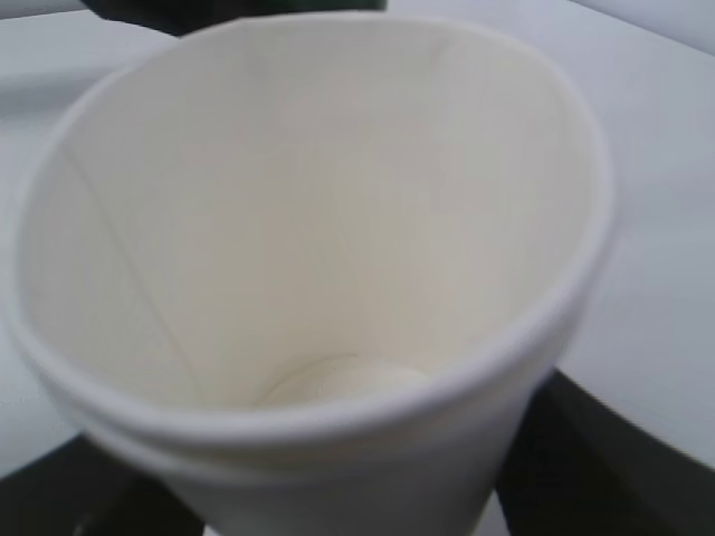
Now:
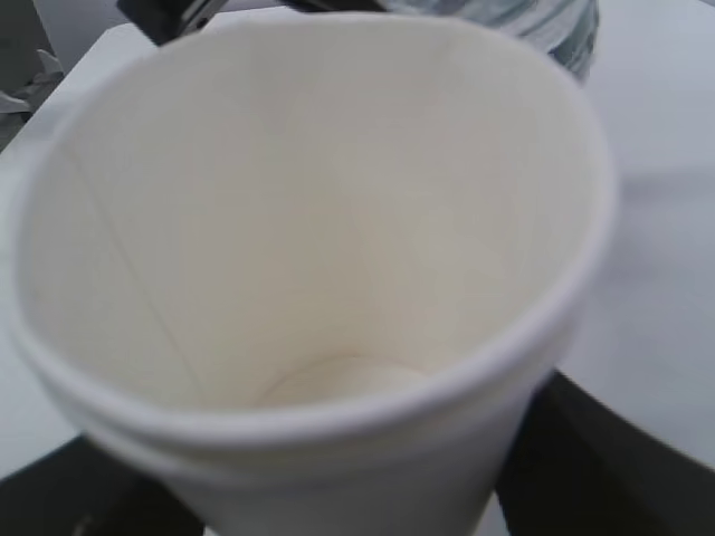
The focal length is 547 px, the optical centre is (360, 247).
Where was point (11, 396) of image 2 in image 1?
out of view
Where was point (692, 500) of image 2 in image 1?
on the gripper
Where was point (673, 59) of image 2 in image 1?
[519, 36]
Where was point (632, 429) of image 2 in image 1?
on the gripper
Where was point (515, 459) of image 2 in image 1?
on the gripper
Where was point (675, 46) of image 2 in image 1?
[520, 26]
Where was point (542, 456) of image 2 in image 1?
on the gripper
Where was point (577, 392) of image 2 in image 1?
on the gripper
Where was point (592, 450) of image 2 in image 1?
on the gripper
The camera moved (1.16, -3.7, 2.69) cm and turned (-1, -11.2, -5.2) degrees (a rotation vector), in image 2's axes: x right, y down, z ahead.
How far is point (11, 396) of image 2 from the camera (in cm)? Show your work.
Match in image 1: out of view, so can't triangulate
Depth ~ 22.2 cm
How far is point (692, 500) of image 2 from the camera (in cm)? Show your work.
Match in image 1: it moves with the camera, so can't triangulate
Depth ~ 6.1 cm
